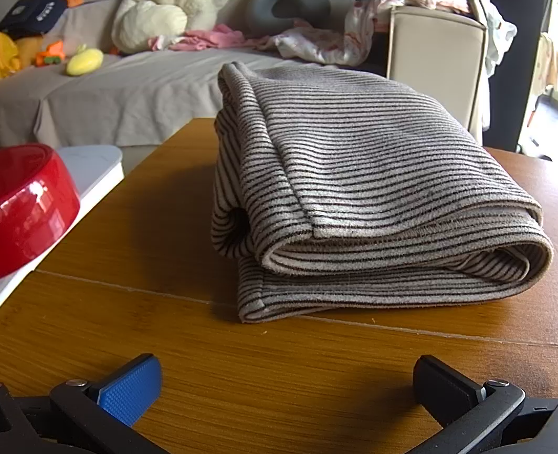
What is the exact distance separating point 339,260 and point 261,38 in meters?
1.40

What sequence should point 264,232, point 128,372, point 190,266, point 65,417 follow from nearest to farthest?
point 65,417 → point 128,372 → point 264,232 → point 190,266

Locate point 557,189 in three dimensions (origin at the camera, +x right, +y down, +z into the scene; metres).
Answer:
(0.277, -0.045, 0.321)

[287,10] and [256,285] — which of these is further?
[287,10]

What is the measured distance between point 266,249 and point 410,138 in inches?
4.42

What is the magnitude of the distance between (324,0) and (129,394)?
4.993ft

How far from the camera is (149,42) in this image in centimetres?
142.1

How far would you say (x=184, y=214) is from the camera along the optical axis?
0.912 feet

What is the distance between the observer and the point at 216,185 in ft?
0.67

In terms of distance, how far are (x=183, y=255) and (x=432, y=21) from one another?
2.983 ft

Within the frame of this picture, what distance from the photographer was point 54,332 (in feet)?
0.60

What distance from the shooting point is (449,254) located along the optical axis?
175 millimetres

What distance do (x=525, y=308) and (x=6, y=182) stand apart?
563mm

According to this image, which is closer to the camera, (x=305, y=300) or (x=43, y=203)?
(x=305, y=300)

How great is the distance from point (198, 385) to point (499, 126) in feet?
5.35

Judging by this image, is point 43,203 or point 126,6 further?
point 126,6

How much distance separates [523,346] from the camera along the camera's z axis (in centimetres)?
17.1

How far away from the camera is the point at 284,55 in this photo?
3.677ft

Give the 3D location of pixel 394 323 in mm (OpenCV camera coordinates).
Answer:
(59, 48, 189)

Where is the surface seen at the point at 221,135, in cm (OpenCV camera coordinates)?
(-3.5, -5.6, 23.5)

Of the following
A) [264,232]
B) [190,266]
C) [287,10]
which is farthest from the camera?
[287,10]

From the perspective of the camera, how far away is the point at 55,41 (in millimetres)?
1608

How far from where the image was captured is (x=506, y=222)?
0.18 m
